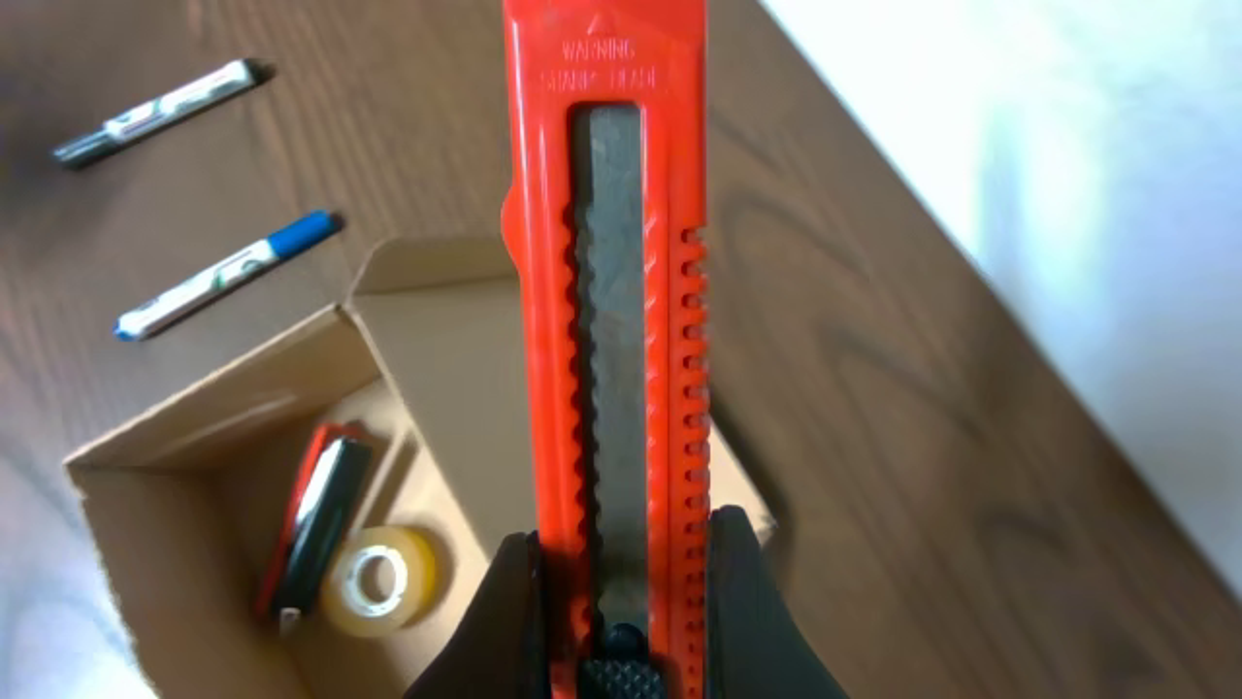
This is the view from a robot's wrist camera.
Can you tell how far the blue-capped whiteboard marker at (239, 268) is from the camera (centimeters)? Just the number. 38.5
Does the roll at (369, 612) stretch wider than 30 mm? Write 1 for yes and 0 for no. 1
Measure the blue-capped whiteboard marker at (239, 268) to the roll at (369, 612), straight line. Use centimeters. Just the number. 22.0
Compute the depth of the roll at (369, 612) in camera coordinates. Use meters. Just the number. 0.333
